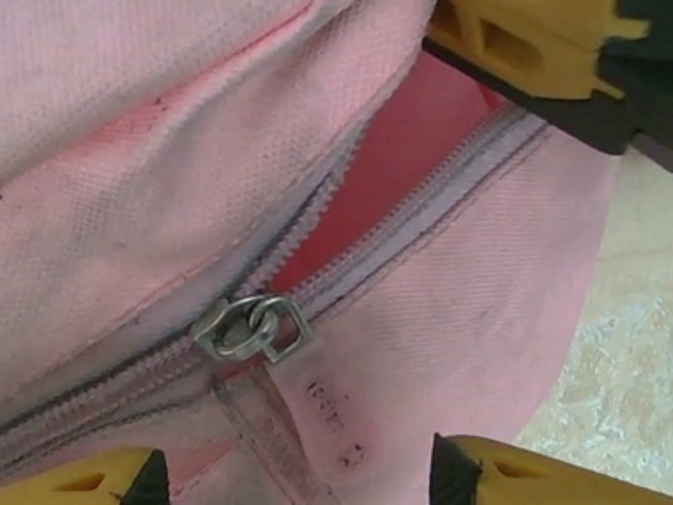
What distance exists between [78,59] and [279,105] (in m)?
0.025

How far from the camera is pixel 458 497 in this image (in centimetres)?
8.3

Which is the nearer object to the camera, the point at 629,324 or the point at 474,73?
the point at 474,73

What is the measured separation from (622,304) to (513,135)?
22.3 cm

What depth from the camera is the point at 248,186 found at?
0.090 metres

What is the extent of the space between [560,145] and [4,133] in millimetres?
84

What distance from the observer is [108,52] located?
80mm

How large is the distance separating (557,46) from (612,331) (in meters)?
0.254

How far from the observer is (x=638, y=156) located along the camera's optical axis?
0.324 meters

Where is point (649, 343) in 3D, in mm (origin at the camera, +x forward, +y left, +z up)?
(307, -134, -39)

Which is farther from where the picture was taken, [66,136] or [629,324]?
[629,324]

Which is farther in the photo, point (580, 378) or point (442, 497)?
point (580, 378)

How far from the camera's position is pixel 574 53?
0.076 meters

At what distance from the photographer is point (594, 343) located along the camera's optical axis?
0.999 ft

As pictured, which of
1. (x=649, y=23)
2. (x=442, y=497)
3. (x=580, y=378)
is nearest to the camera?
(x=649, y=23)

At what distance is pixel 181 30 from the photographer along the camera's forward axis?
81 millimetres

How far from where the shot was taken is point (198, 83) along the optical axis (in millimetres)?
83

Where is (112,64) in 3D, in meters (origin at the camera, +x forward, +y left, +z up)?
(0.080, 0.027, 0.023)

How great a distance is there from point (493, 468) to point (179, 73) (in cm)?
6.0

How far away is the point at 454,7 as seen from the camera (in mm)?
85

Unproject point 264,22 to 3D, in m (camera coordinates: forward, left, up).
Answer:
(0.082, 0.009, 0.028)

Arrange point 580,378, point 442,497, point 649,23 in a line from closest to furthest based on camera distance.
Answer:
point 649,23
point 442,497
point 580,378
